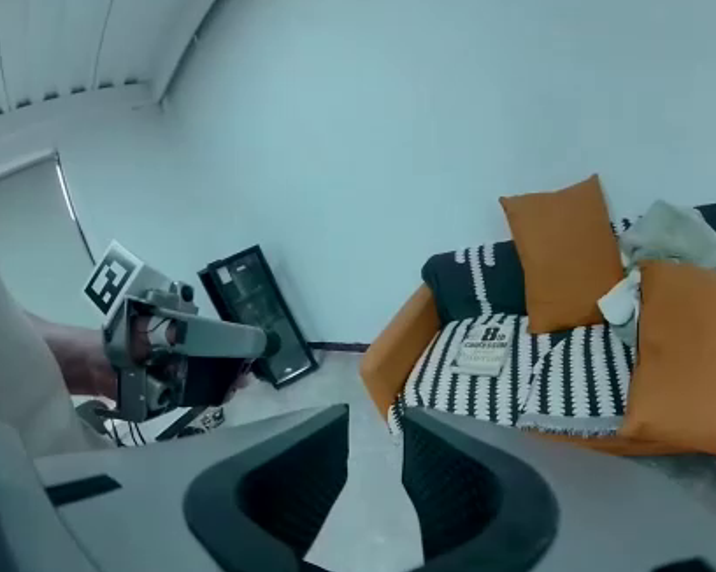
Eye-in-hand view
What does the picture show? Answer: A gripper's two dark jaws point into a pale-walled room with a cushioned sofa on the right and a hand holding another gripper device on the left.
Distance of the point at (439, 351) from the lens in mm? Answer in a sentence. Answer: The camera sees the point at (439, 351) at a depth of 1021mm.
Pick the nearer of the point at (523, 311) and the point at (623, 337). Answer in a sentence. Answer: Between the point at (523, 311) and the point at (623, 337), the one that comes first in depth is the point at (623, 337).
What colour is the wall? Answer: The wall looks pale blue.
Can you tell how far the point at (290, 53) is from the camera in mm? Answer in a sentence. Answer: The distance between the lens and the point at (290, 53) is 1216mm.
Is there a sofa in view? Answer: Yes, there is a sofa on the right.
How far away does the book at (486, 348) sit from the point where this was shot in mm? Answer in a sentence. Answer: Looking through the camera, the book at (486, 348) is about 857mm away.
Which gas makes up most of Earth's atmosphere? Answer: Nitrogen
